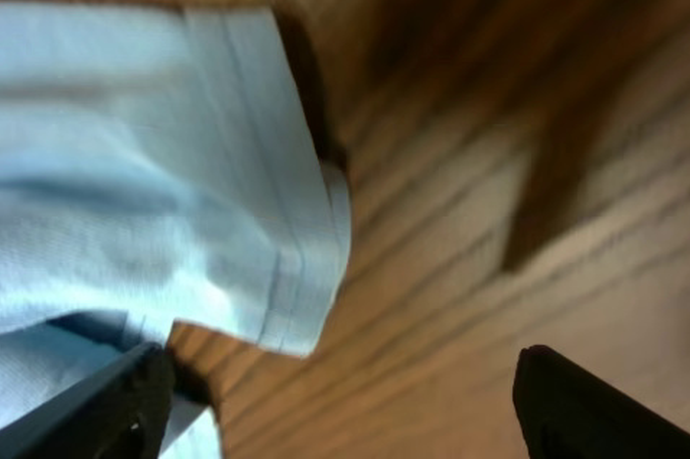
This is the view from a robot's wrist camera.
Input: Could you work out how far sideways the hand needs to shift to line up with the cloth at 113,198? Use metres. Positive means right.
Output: -0.057
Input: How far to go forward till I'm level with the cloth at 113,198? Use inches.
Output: 1.3
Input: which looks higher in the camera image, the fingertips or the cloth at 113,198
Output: the cloth at 113,198
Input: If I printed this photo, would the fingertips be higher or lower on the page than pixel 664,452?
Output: higher
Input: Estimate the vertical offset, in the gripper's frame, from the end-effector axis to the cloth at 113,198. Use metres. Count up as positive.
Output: 0.022
